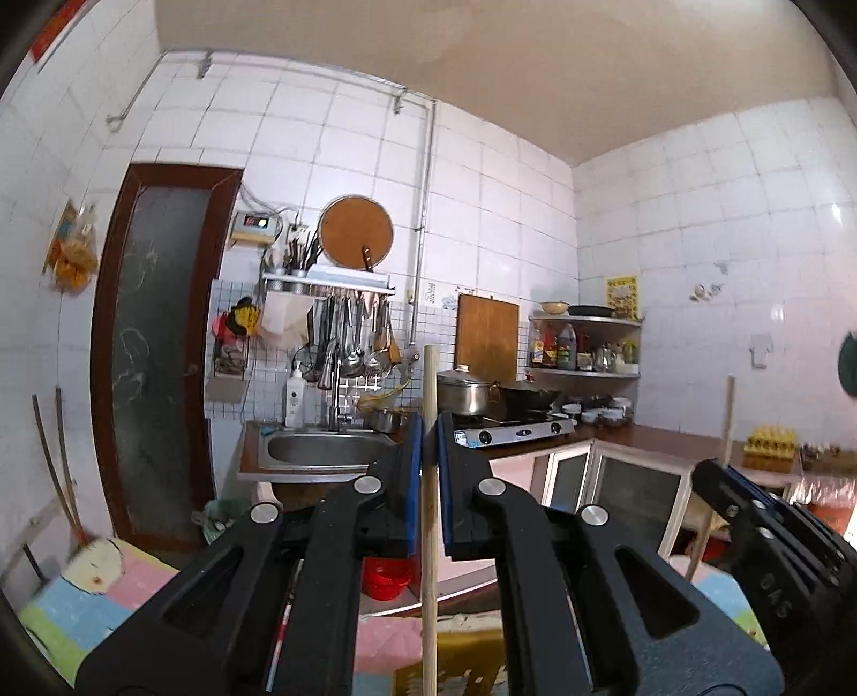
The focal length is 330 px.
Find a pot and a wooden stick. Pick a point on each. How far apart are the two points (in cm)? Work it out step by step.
Pot: at (462, 392), depth ≈ 130.3 cm
Wooden stick: at (429, 491), depth ≈ 10.5 cm
Gap across the image ≈ 20.5 cm
Depth gap = 130.3 − 10.5 = 119.8 cm
Distance = √(gap across the image² + depth gap²) = √(20.5² + 119.8²) = 121.5 cm
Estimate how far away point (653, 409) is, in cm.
165.7
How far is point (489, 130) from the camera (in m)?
1.900
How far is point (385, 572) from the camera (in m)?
1.046
